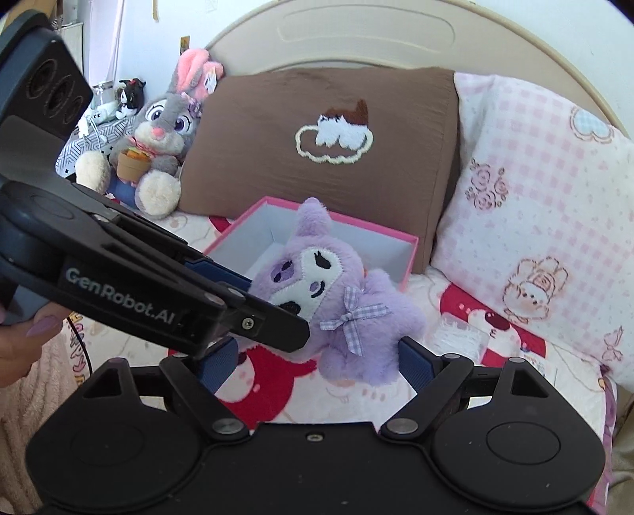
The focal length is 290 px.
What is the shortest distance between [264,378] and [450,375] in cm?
36.1

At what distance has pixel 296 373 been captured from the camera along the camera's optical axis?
40.8 centimetres

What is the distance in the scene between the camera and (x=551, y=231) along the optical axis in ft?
1.12

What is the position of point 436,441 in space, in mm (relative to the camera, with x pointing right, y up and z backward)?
(24, -33, -48)

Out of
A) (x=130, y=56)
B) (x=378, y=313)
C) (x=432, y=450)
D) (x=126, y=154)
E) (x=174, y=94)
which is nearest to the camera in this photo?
(x=432, y=450)

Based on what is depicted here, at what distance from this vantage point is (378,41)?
0.43 meters

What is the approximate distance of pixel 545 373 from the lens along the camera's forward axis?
1.116 feet

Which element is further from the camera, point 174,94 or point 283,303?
point 174,94

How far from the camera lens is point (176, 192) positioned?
671 mm

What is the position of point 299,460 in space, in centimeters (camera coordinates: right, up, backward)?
(-0.3, -3.5, -4.7)

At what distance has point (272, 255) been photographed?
1.916 ft

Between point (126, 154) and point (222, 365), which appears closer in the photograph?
point (222, 365)

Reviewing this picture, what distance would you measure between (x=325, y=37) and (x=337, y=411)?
2.291 feet

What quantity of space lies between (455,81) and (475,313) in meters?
0.39

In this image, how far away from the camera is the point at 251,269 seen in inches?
21.96

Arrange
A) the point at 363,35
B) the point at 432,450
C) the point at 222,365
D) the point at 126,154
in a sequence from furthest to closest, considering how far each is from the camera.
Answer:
the point at 126,154
the point at 363,35
the point at 222,365
the point at 432,450

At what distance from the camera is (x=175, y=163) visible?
2.322ft

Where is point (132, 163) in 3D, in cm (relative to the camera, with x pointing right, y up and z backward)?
(-44.6, 27.4, -59.2)

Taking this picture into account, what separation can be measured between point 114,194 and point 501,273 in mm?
949

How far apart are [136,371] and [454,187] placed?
0.53 metres

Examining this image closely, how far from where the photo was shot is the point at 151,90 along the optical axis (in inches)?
43.00

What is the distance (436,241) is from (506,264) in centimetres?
13.8

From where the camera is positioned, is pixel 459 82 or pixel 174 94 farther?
pixel 174 94
